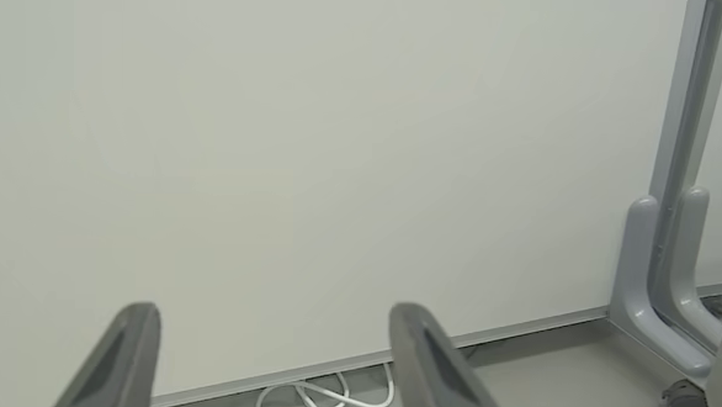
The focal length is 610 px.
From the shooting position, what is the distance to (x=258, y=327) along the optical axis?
728 millimetres

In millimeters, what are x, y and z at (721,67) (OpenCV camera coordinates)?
(431, -162, 786)

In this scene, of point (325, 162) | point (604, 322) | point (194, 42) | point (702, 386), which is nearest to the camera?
point (194, 42)

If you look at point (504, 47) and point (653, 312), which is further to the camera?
point (653, 312)

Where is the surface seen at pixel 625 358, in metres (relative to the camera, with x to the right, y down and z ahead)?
(0.388, 0.227, 0.904)

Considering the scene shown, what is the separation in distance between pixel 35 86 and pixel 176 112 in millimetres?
135

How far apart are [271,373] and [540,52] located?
0.50 meters

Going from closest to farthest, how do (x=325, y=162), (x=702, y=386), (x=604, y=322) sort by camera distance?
(x=325, y=162) < (x=702, y=386) < (x=604, y=322)

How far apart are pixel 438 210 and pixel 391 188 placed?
69mm

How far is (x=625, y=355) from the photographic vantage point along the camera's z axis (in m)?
0.91

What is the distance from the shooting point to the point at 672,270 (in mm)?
881

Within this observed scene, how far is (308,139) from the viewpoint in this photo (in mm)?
662

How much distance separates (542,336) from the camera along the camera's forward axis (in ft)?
3.13

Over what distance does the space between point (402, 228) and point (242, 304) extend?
21.4cm

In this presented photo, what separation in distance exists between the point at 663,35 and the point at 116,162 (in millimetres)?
630

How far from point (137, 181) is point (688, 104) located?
0.67 metres

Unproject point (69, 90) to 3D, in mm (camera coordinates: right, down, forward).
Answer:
(-280, -111, 569)

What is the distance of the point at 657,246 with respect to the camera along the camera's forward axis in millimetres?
882

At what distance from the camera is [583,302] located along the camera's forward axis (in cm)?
87.5

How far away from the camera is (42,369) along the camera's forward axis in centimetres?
66.2

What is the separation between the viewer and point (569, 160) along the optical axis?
0.78 meters

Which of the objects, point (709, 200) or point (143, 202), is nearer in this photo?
point (143, 202)

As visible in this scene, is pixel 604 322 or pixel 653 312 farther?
pixel 604 322
